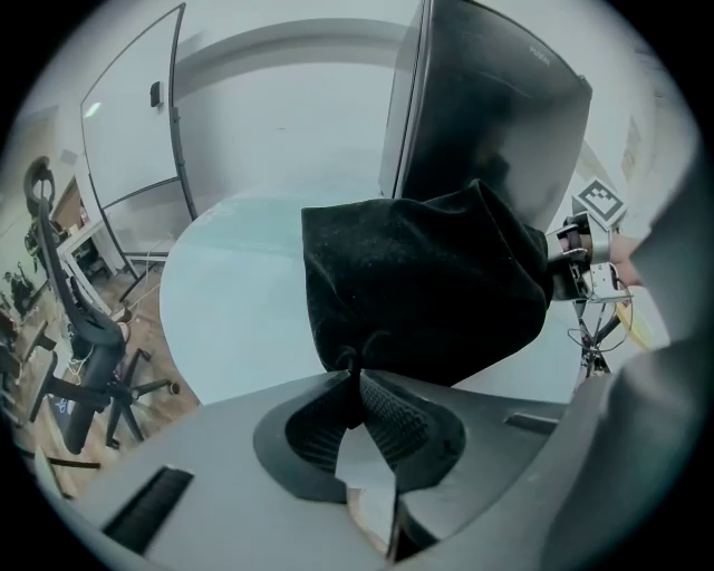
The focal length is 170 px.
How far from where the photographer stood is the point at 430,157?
22.0cm

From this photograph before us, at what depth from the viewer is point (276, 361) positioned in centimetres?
13.2

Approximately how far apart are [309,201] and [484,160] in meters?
0.38

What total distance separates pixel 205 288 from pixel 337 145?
0.84 m

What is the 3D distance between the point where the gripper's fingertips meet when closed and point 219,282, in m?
0.19

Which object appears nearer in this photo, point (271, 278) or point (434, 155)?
point (271, 278)

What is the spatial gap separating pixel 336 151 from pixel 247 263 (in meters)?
0.78

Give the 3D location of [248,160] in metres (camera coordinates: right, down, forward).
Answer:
(-0.572, -0.669, 0.670)

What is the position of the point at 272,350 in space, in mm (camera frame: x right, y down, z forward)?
(-75, 58, 136)

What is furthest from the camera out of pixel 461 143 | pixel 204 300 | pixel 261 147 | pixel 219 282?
pixel 261 147

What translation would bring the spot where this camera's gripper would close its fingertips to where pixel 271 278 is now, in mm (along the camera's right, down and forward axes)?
(-108, -63, 75)

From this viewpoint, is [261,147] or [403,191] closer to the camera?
[403,191]

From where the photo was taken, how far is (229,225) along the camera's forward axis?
0.27 meters

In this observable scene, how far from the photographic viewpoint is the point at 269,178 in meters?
0.75

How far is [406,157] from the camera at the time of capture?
0.23m

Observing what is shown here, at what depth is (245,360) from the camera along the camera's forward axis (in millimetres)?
127

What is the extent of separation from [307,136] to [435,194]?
29.87 inches

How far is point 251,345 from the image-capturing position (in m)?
0.13

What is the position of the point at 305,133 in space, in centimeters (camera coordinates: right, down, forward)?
(-24.4, -72.7, 61.2)

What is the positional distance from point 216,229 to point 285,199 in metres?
0.20

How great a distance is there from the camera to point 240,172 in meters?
0.71

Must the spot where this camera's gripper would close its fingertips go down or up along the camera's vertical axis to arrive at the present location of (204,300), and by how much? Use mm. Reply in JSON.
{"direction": "up", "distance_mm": 38}

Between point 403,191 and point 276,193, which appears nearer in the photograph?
point 403,191

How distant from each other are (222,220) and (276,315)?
0.973 feet

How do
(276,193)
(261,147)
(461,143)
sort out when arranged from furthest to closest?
(261,147)
(276,193)
(461,143)

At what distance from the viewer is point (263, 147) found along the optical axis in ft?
2.10

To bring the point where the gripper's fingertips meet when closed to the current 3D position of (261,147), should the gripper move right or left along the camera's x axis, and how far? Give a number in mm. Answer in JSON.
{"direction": "left", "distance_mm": 488}
